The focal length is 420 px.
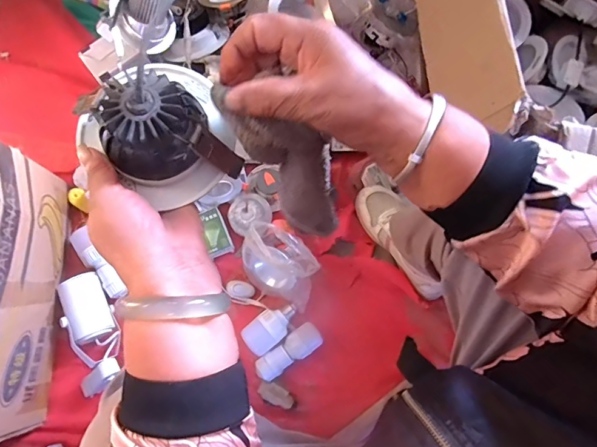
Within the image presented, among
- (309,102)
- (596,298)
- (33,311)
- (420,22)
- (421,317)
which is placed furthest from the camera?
(421,317)

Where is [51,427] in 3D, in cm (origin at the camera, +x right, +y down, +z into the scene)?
(-43.8, 36.3, 71.4)

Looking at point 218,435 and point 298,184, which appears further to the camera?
point 298,184

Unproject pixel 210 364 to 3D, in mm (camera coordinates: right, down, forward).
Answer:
(-56, 90, 262)

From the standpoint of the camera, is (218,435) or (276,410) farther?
(276,410)

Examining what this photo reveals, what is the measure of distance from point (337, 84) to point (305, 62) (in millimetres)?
25

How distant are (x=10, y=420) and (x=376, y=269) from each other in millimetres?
661

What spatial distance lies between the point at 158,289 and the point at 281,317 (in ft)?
1.662

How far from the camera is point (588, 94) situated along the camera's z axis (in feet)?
2.727

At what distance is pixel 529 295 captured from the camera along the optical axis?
0.320 meters

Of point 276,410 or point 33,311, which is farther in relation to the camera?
point 276,410

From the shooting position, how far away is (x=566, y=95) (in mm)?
852

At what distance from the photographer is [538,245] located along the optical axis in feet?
0.915

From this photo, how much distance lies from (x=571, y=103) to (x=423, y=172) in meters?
0.754

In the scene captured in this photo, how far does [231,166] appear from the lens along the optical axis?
1.041ft

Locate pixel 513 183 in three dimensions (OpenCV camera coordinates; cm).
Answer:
(13.8, -2.5, 28.1)

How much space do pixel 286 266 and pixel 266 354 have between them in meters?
0.171

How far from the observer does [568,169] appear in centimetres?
28.2

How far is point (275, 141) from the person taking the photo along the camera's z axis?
0.277 meters

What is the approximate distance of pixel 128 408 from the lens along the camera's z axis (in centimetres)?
25.9

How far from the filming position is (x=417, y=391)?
0.280 metres

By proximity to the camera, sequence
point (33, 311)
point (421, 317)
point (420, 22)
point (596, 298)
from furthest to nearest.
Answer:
1. point (421, 317)
2. point (420, 22)
3. point (33, 311)
4. point (596, 298)

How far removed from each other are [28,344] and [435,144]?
669mm
